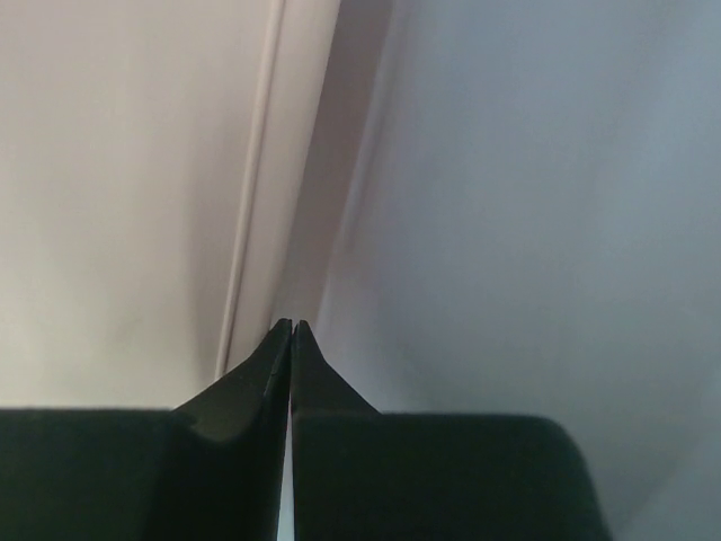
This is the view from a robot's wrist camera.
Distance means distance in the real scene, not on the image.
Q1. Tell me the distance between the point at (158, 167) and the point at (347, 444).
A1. 12.2cm

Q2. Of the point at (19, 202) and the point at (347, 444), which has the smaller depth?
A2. The point at (347, 444)

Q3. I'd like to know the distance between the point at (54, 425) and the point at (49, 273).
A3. 13.4cm

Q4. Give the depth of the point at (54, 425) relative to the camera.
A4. 3.2cm

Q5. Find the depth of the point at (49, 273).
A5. 14.2cm

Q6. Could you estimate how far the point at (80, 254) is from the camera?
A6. 14.1cm

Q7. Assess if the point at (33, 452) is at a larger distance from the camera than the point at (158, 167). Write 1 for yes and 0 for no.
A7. 0

